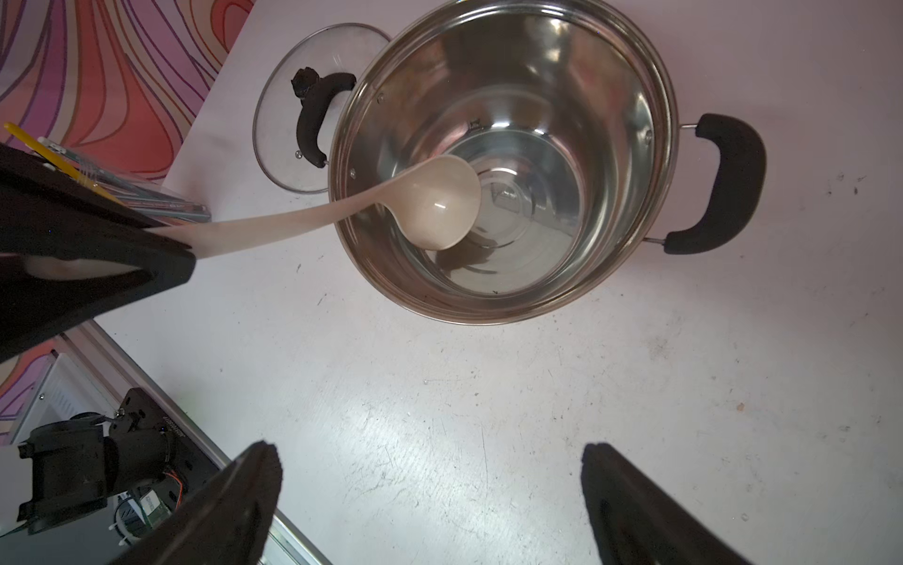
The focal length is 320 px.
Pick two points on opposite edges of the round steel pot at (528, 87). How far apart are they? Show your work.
True size ≈ 26.4 cm
Opposite edges: (329, 162), (674, 162)
Size in pixels = 674 − 329 = 345 px
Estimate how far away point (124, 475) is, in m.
0.365
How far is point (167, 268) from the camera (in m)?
0.136
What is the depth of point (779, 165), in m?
0.285
